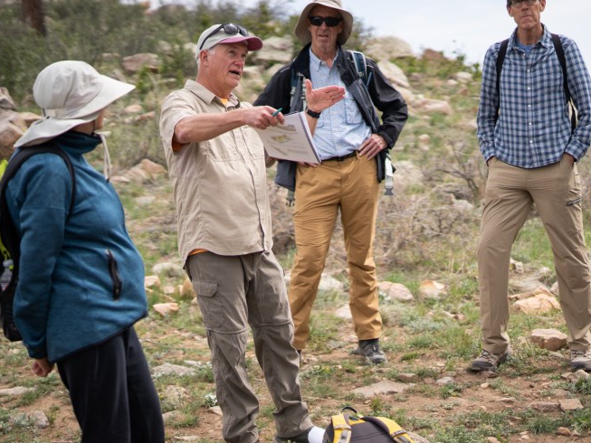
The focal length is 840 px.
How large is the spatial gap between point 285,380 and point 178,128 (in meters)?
1.42

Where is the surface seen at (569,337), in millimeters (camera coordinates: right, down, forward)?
(1803, 766, 5436)

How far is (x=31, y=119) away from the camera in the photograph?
1244 centimetres

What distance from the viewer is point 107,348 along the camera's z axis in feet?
10.2

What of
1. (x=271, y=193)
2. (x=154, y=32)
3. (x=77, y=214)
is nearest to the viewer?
(x=77, y=214)

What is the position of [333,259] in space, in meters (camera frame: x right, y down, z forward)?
(0.38, 0.39, 8.48)

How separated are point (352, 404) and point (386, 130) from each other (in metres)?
1.81

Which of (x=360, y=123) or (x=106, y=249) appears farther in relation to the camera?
(x=360, y=123)

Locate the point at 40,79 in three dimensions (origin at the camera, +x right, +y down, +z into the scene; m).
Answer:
(-0.93, -0.52, 3.16)

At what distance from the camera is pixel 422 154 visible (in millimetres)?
12480

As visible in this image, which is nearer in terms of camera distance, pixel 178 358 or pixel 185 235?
pixel 185 235

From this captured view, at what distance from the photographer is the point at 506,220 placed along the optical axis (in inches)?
209

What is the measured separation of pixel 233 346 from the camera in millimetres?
4119

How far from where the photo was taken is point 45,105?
3.13m

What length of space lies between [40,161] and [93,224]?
29 centimetres

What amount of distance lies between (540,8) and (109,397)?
3582 mm

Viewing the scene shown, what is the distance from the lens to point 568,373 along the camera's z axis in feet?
17.2

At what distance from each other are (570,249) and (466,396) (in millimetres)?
1134

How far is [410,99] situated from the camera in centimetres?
1575

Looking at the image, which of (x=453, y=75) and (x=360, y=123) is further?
(x=453, y=75)

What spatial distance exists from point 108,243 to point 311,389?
254 cm

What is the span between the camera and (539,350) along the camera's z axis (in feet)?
18.6

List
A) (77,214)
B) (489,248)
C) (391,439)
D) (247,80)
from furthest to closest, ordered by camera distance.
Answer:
(247,80), (489,248), (391,439), (77,214)
